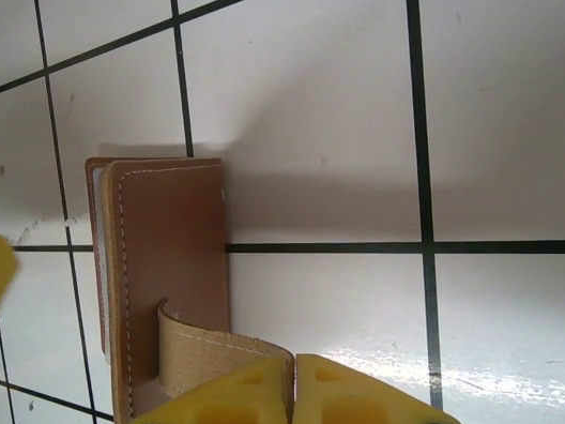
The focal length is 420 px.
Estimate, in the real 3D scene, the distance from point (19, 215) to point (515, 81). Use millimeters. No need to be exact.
About 277 millimeters apart.
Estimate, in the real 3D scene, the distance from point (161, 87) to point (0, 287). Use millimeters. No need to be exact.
About 105 millimeters apart.
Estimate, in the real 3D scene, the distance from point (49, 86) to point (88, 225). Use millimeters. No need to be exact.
About 81 millimeters apart.
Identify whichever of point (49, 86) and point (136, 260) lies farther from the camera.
I think point (49, 86).
